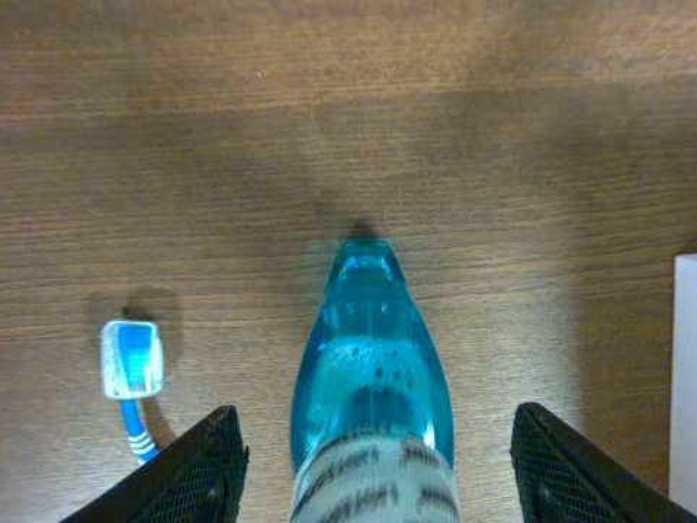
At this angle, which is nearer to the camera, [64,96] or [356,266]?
[356,266]

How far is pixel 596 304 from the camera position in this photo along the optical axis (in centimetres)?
23.4

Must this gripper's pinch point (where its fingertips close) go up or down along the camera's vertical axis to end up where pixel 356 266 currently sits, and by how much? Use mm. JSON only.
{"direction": "up", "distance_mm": 32}

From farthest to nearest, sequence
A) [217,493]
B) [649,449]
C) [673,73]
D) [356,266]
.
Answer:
[649,449] → [673,73] → [356,266] → [217,493]

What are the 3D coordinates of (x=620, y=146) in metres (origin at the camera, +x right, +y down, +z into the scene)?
(0.133, -0.056, 0.220)

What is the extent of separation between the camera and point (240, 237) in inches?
9.25

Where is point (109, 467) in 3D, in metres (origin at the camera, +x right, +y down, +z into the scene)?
(-0.125, 0.108, 0.255)

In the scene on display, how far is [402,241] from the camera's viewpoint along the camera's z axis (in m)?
0.231

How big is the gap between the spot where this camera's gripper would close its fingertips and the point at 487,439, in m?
0.178

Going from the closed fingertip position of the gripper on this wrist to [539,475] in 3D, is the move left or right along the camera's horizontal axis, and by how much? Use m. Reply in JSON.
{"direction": "right", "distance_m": 0.027}

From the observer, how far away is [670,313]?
232 millimetres

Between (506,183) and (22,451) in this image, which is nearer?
(506,183)

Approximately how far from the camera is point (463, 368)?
24.1 cm

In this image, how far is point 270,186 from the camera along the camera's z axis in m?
0.231

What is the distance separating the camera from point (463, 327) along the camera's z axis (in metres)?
0.237

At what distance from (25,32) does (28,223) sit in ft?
0.285

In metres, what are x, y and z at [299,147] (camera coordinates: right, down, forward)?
(-0.023, -0.055, 0.228)

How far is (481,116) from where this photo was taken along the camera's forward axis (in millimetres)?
220

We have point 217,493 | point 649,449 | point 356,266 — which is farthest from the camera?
point 649,449

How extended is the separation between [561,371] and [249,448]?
0.555 feet

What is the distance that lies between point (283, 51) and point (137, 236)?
11.3 centimetres

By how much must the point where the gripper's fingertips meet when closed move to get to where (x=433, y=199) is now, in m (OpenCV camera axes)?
(0.035, -0.064, 0.132)

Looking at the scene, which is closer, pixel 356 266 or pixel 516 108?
pixel 356 266

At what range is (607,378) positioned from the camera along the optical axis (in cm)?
24.1

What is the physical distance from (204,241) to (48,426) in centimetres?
12.7

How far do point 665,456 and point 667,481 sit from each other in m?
0.015

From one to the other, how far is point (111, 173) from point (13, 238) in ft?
0.190
